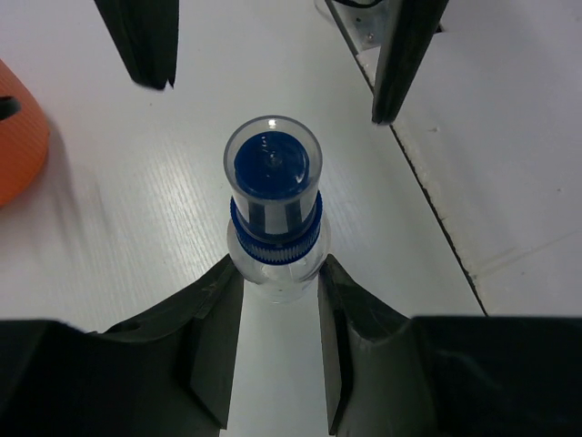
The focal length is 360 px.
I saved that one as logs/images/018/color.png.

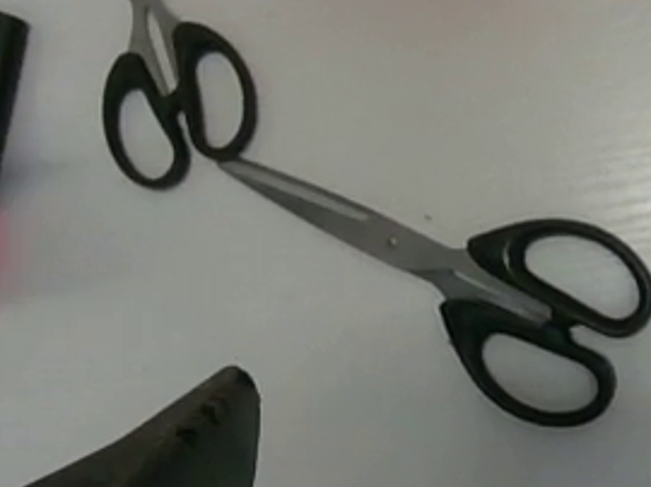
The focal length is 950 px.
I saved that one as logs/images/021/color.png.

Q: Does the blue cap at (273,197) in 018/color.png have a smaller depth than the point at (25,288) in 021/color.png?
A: Yes.
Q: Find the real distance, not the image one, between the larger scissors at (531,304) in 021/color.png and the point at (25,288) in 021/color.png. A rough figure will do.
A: 19 cm.
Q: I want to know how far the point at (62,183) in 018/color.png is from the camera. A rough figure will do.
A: 33 cm.
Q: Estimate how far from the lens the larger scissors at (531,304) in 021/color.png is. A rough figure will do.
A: 29 cm.
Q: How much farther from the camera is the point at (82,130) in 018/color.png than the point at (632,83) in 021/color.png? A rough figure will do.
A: 6 cm.
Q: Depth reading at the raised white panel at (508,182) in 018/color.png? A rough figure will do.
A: 39 cm.
